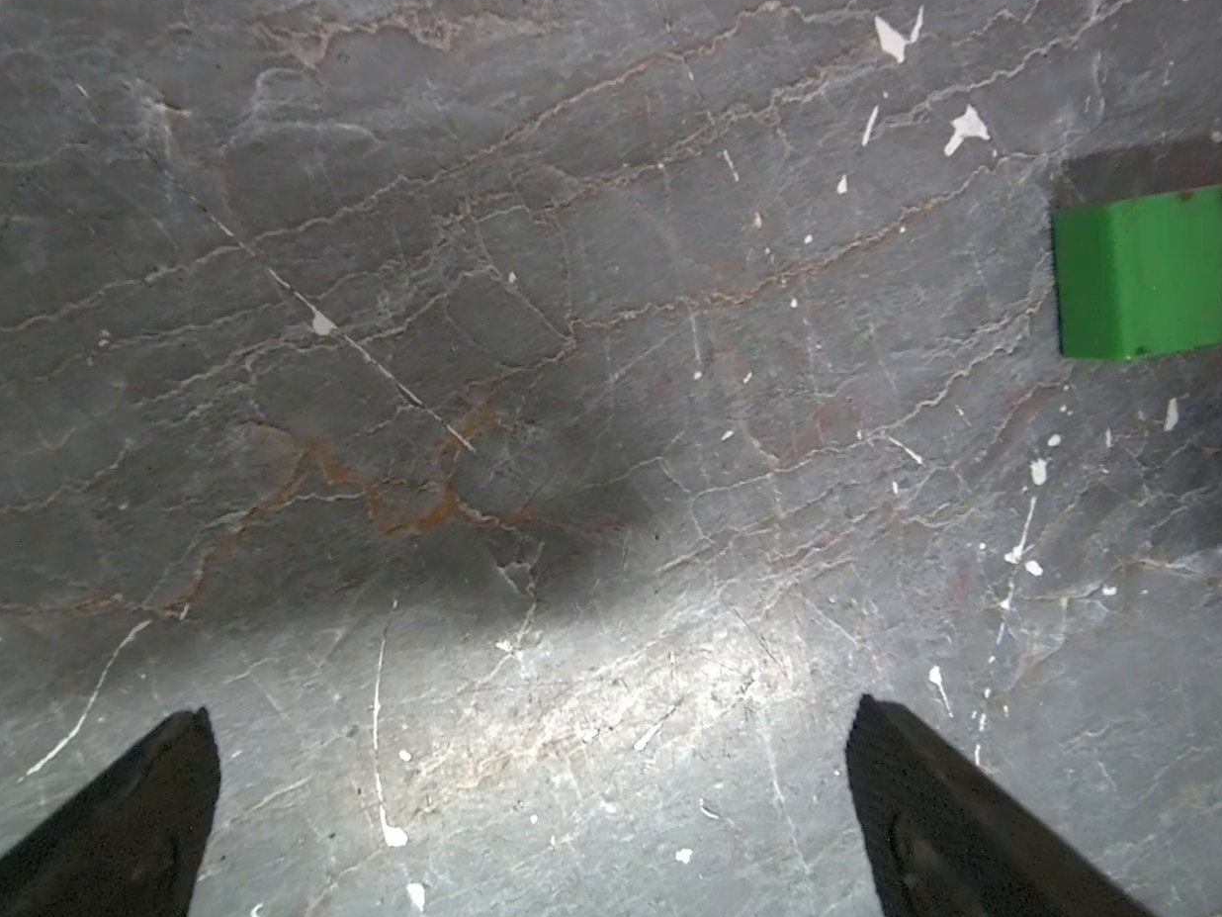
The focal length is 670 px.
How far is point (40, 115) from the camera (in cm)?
11.5
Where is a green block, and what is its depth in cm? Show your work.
Position in the image: (1146, 253)
Edge pixels: (1140, 198), (1156, 354)
Size in the image = √((1156 − 1140)² + (354 − 198)²) = 157 px
Physical size ≈ 3.0 cm
Distance = focal length × physical size ÷ size in the image = 670 × 3.0 ÷ 157 = 12.8 cm
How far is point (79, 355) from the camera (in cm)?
11.8
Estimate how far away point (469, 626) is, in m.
0.131
